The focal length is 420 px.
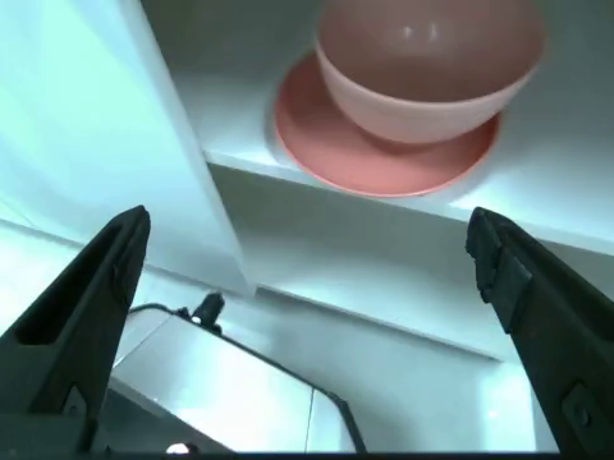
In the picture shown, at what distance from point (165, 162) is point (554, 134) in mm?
305

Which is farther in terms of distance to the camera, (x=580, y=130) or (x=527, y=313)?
(x=580, y=130)

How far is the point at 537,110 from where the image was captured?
33.5 centimetres

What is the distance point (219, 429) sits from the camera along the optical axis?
0.399 meters

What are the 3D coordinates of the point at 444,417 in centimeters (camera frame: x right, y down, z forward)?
(19.8, 27.3, 61.5)

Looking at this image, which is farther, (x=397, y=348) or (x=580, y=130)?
(x=397, y=348)

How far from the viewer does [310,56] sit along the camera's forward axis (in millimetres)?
354

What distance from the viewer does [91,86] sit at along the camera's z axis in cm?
27.6

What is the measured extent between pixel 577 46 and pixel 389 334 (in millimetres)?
454

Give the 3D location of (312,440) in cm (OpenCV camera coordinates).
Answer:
(0.4, 20.0, 39.4)

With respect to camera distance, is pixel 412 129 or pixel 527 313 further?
pixel 412 129

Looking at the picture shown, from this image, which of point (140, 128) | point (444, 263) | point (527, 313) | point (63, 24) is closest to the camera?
point (527, 313)

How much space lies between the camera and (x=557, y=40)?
369 millimetres

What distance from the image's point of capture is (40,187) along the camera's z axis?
0.481m

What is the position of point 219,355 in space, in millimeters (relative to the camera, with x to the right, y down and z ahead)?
(-93, 133, 433)

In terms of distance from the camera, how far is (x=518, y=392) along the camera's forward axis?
0.620 metres

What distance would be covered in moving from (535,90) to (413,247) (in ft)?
0.939

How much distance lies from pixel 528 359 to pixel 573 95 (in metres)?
0.320

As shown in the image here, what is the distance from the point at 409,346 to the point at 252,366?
0.317 m

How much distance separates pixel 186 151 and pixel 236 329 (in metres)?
0.438

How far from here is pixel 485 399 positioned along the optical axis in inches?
24.41

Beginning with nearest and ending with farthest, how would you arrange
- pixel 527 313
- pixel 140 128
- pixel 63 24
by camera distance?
1. pixel 527 313
2. pixel 63 24
3. pixel 140 128

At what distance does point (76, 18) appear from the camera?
22.5 centimetres
